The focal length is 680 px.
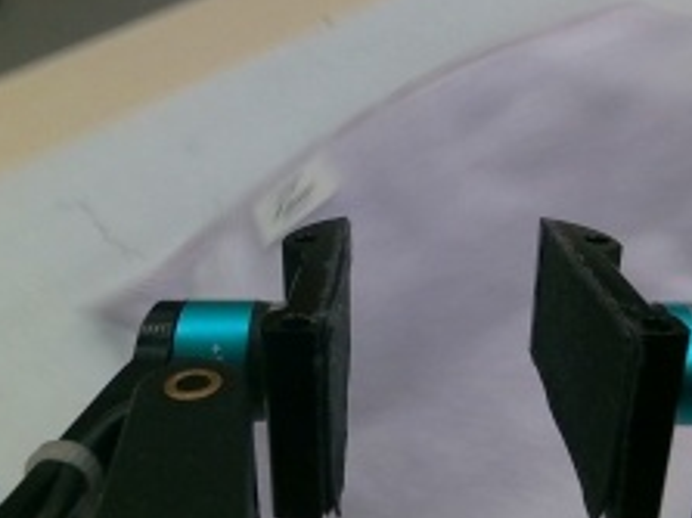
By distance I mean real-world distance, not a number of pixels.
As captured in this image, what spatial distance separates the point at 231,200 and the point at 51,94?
0.105 m

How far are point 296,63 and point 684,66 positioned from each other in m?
0.178

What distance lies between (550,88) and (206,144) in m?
0.145

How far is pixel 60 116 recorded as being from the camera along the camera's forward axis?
11.34 inches

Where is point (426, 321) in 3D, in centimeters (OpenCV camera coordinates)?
(2.8, 2.1, 23.3)

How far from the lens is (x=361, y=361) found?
22.4 centimetres

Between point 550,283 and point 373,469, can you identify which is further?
point 373,469

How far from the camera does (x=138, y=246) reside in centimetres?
24.8

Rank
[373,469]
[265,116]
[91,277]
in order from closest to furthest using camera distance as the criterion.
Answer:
[373,469]
[91,277]
[265,116]

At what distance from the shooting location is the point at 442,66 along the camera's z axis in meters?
0.307

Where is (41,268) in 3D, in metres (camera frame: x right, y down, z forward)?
(-0.107, 0.003, 0.243)

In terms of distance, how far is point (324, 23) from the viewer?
324mm

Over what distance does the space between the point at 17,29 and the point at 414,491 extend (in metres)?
1.327

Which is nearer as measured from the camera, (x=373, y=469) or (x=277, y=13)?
(x=373, y=469)

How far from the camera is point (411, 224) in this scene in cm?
25.4

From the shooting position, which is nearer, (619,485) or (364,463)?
(619,485)

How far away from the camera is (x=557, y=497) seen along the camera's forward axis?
201 millimetres

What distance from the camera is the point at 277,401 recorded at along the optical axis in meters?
0.077

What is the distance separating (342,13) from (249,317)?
27.6cm

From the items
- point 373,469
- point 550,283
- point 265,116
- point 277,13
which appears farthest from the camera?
point 277,13

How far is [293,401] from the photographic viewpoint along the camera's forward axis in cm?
7.7

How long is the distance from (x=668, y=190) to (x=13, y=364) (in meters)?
0.249

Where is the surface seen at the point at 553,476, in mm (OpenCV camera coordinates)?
(64, 66, 204)
